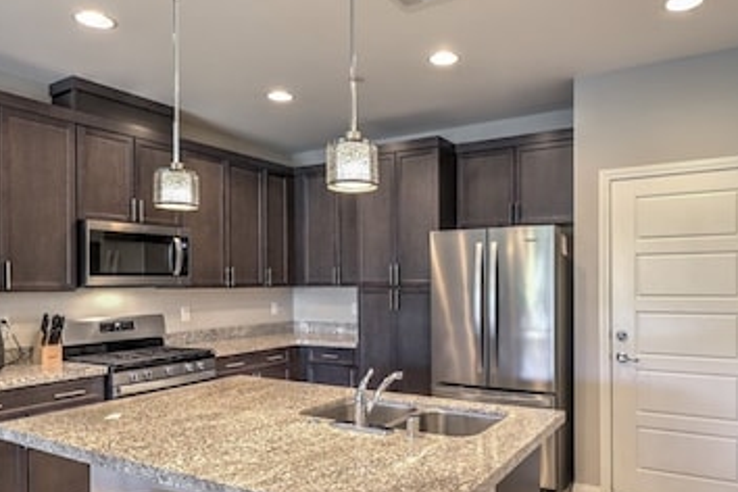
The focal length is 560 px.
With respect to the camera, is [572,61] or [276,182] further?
[276,182]

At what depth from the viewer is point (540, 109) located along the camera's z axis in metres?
4.20

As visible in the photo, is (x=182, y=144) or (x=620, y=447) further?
(x=182, y=144)

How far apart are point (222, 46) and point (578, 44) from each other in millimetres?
1928

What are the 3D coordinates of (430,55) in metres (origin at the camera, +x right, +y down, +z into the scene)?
(0.37, -1.07, 3.22)

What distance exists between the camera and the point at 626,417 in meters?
3.25

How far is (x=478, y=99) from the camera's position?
3.98 metres

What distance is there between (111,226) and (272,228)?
147 centimetres

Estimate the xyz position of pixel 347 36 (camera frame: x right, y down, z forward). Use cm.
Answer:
(-10, -109, 302)

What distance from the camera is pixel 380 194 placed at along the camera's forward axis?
4.51 m

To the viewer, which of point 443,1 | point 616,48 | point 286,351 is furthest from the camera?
point 286,351

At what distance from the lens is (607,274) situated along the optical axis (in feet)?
11.0

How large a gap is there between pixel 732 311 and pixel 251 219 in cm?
357

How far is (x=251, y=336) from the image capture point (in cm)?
514

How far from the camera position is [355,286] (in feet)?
16.2

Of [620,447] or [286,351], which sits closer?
[620,447]

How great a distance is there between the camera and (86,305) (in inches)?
154

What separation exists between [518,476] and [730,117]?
2.46m

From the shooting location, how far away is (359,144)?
173 cm

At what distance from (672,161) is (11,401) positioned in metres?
3.80

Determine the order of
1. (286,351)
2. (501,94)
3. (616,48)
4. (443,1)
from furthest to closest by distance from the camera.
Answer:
(286,351)
(501,94)
(616,48)
(443,1)

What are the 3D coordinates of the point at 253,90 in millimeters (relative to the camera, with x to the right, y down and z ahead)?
(-746, -1023, 3899)

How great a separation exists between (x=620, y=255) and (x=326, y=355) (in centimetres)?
250
